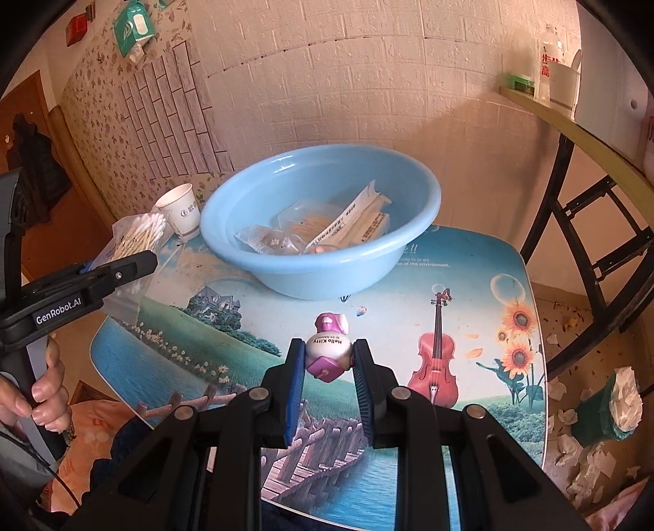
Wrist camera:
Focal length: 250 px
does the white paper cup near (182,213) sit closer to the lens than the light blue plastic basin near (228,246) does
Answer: No
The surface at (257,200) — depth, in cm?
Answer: 32.2 centimeters
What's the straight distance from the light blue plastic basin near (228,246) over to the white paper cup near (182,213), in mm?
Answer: 241 millimeters
